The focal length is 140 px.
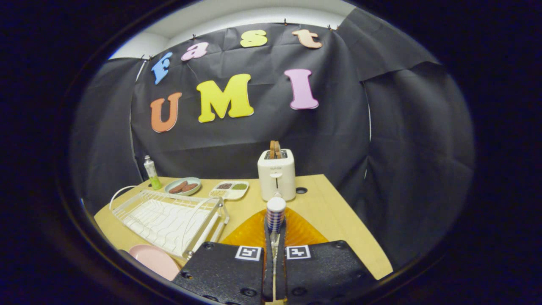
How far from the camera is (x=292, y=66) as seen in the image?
0.641m

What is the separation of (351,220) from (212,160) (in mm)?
750

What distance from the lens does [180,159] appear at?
2.366 ft

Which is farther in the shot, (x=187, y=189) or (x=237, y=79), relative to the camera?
(x=237, y=79)

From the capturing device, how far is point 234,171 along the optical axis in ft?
2.483

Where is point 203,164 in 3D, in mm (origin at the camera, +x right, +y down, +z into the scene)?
(-425, 57, 738)

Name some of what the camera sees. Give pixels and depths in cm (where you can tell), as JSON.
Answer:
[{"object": "amber ribbed basket", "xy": [254, 232], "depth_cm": 9.2}, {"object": "spoon", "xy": [276, 210]}, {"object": "small bottle", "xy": [152, 172]}, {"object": "white divided tray", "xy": [230, 189], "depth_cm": 57.6}, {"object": "pink plate", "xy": [153, 259]}, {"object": "white wire dish rack", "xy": [169, 218]}]

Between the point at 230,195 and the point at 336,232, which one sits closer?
the point at 336,232

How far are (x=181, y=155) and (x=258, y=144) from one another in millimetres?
501

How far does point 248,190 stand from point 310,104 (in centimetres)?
60.7

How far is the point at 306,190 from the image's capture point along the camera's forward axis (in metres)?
0.548

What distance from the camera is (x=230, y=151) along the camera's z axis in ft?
2.406

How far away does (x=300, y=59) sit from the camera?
2.050 ft

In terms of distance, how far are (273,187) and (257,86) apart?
0.624m

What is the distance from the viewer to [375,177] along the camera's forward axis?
2.132 ft

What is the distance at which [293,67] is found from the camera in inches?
25.36

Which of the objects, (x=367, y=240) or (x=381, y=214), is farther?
(x=381, y=214)

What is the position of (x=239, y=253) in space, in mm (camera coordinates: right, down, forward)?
(-21, 66, 58)
